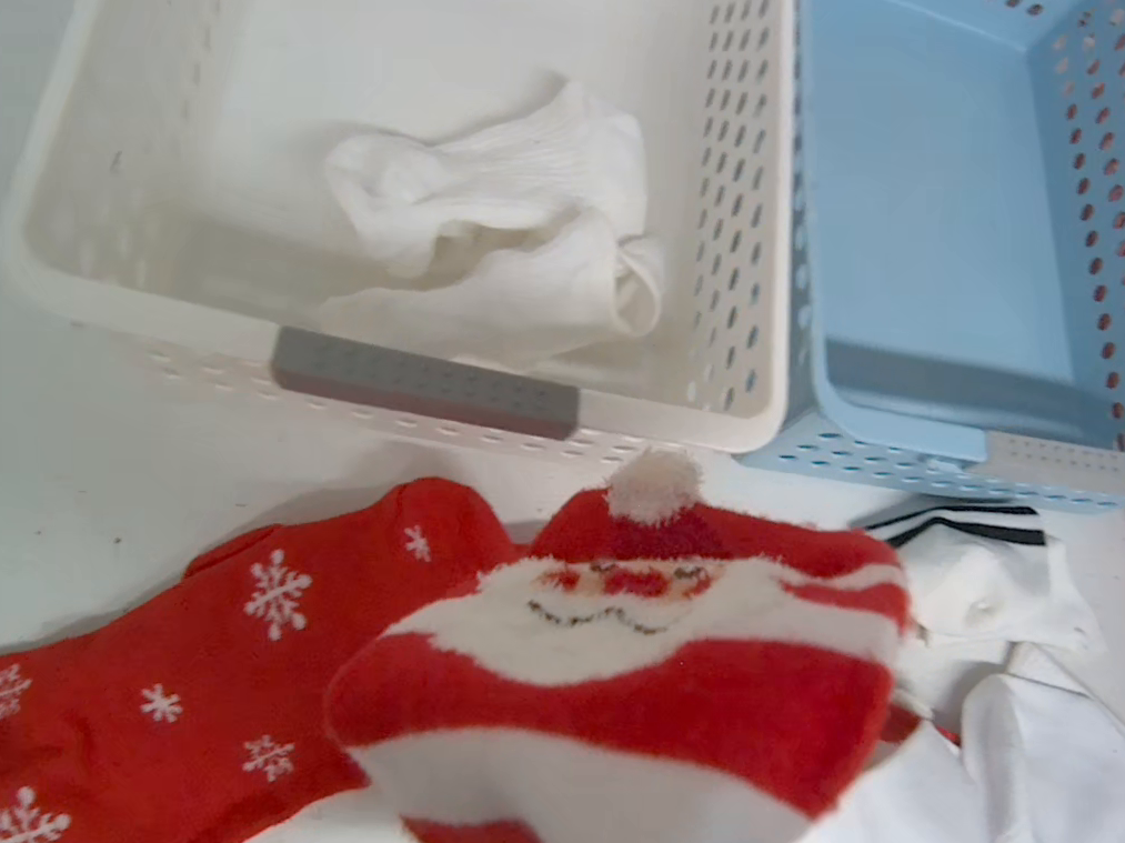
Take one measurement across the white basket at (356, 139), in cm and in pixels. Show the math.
True span ≈ 21.7 cm
Edges: (31, 132), (790, 149)
Span in pixels = √((790 − 31)² + (149 − 132)²) = 759 px
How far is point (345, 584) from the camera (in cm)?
23.3
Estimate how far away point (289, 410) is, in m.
0.27
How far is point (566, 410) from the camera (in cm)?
20.8
